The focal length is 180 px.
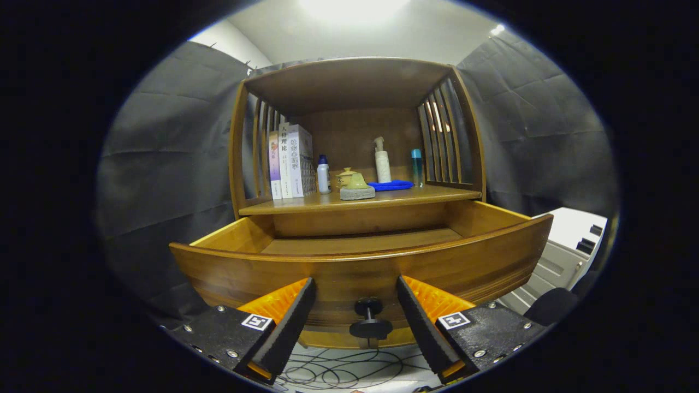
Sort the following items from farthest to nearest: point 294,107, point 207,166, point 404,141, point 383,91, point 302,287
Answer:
point 207,166, point 404,141, point 294,107, point 383,91, point 302,287

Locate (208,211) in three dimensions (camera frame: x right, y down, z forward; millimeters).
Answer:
(-763, 47, 711)

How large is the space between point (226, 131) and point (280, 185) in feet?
2.557

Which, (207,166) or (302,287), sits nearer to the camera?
(302,287)

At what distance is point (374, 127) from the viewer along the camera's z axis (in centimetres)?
62.1

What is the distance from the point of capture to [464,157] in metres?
0.395

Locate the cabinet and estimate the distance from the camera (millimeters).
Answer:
(357, 136), 631 millimeters

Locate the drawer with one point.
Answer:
(360, 262)

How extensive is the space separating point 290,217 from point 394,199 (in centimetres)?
27.5

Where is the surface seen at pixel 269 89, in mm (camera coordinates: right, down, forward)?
(-237, -367, 359)

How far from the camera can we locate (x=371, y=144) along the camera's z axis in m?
0.635

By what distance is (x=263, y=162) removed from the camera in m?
0.449

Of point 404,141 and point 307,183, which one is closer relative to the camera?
point 307,183

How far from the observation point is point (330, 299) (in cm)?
14.4

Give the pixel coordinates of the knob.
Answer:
[370, 319]

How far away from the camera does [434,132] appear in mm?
505

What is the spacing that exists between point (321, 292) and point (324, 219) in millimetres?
316

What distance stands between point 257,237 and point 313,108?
1.770ft

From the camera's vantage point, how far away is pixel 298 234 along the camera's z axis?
1.511ft

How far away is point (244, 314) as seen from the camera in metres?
0.065

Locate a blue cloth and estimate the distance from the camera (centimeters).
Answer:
[390,185], 49.9 centimeters
